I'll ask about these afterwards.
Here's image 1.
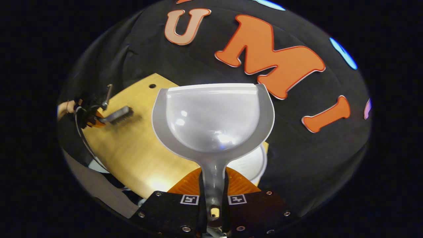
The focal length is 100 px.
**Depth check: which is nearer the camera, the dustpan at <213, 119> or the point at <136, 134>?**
the dustpan at <213, 119>

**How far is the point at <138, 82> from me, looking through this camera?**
462 millimeters

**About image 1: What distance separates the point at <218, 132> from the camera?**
161 millimeters

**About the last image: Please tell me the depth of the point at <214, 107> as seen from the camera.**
163 millimeters

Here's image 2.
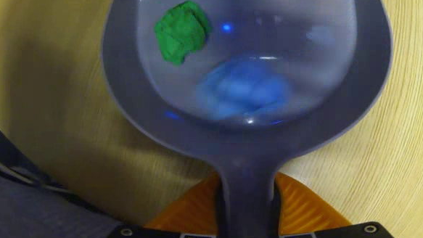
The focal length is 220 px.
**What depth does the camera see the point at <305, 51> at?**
140 millimeters

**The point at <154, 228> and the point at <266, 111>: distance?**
113 millimeters

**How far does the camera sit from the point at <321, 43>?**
136 millimeters

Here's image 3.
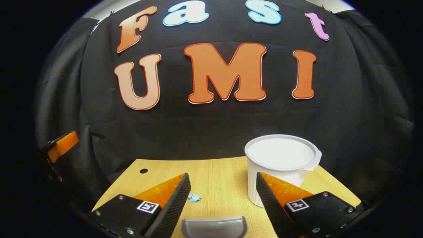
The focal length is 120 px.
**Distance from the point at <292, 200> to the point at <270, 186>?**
34 millimeters

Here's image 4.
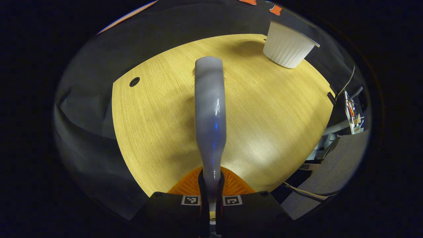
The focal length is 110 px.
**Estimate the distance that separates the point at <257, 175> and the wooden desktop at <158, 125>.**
224 millimeters

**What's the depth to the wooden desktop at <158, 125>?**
195 millimeters

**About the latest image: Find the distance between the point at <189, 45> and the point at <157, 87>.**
219 millimeters

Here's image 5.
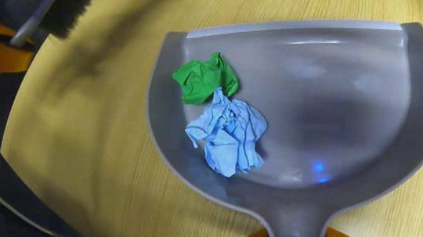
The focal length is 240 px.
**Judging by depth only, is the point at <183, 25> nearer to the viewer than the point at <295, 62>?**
no

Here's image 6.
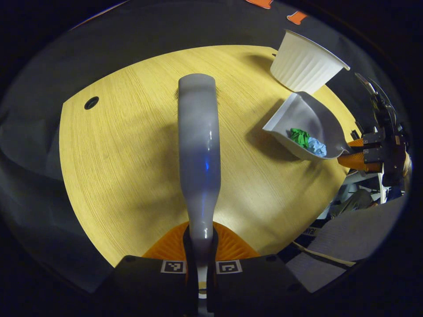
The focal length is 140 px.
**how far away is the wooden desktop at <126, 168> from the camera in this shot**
210 millimeters

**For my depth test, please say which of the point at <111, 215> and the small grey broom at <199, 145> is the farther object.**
the point at <111, 215>

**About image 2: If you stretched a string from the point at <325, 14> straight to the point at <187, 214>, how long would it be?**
174 millimeters

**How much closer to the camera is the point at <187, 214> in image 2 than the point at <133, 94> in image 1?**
301 millimeters

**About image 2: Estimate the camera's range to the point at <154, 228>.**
80 millimeters

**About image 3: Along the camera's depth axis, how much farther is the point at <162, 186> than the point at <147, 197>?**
25 millimeters

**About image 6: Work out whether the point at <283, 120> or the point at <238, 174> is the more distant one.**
the point at <283, 120>

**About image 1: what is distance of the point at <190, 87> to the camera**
160 millimeters

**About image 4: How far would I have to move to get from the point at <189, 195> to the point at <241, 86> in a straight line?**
232 millimeters

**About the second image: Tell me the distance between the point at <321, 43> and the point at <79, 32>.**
239 millimeters

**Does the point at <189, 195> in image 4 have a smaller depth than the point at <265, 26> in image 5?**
yes

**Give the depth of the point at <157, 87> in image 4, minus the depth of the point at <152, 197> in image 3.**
153 millimeters

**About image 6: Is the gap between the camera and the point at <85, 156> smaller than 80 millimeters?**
no

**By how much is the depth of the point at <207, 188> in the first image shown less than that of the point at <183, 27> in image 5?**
145 millimeters

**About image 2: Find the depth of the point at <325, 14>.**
130 millimeters

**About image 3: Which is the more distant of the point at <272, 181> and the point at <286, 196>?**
the point at <272, 181>

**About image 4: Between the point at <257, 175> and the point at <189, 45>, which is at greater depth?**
the point at <189, 45>

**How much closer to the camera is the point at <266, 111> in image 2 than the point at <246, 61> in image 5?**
35 millimeters

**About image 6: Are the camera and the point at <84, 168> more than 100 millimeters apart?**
yes

